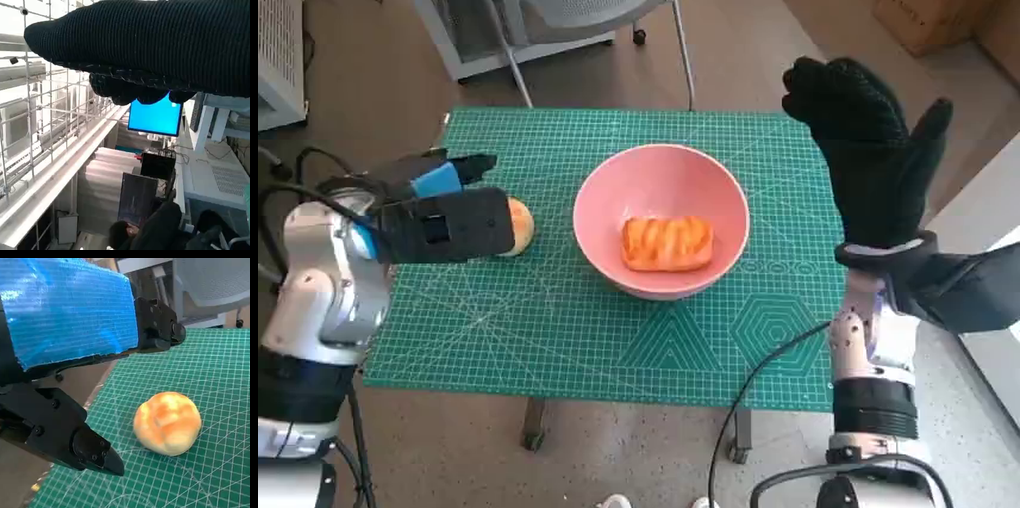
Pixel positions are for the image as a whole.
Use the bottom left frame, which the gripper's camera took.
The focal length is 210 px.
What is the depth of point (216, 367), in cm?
32.2
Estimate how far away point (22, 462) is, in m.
1.231
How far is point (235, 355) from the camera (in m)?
0.330
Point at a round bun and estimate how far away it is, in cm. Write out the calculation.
Position in the image: (167, 423)
Edge pixels: (137, 409), (197, 435)
Size in pixels = √((197 − 137)² + (435 − 409)²) = 65 px
True size ≈ 7.4 cm
Depth = focal length × true size / size in pixels = 210 × 7.4 / 65 = 23.9 cm
